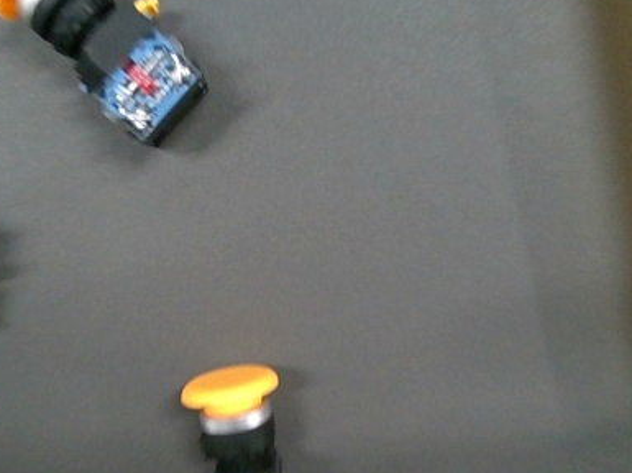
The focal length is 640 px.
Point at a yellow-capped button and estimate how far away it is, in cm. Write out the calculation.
Position in the image: (228, 391)
Edge pixels: (183, 390), (274, 390)
Size in pixels = 274 − 183 = 91 px
True size ≈ 3.7 cm
Distance = focal length × true size ÷ size in pixels = 640 × 3.7 ÷ 91 = 26.0 cm
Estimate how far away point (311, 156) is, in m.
0.258
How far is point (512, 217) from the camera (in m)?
0.261
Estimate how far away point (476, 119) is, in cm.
25.4
